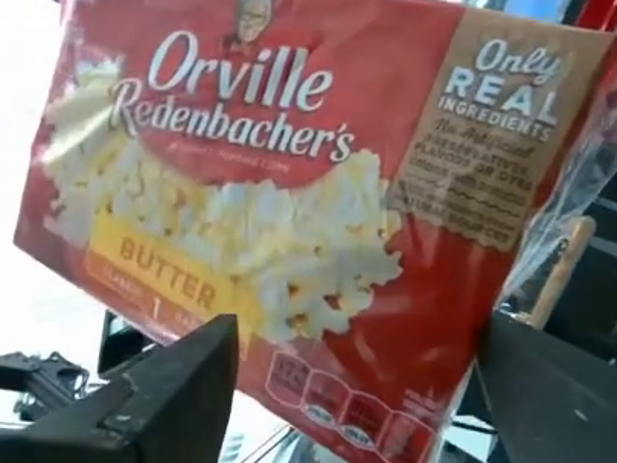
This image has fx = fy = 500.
How far is the spot at pixel (x=541, y=102) from where the picture was taken? Use a full sentence.
The scene depth at the spot at pixel (x=541, y=102) is 0.100m.
What is the depth value of the spot at pixel (x=156, y=376)? Use a full sentence.
From the lens, the spot at pixel (x=156, y=376) is about 0.072m away.
Distance of the spot at pixel (x=384, y=22) from the lens? Use a full sentence.
The depth of the spot at pixel (x=384, y=22) is 0.114m.
Depth to the spot at pixel (x=328, y=395), please. Use a full sentence.
Relative to the camera, the spot at pixel (x=328, y=395) sits at a depth of 0.110m.
Tell which is farther away: the spot at pixel (x=168, y=114) or the spot at pixel (x=591, y=334). Use a full sentence.
Of the spot at pixel (x=168, y=114) and the spot at pixel (x=591, y=334), the more remote from the camera is the spot at pixel (x=591, y=334).
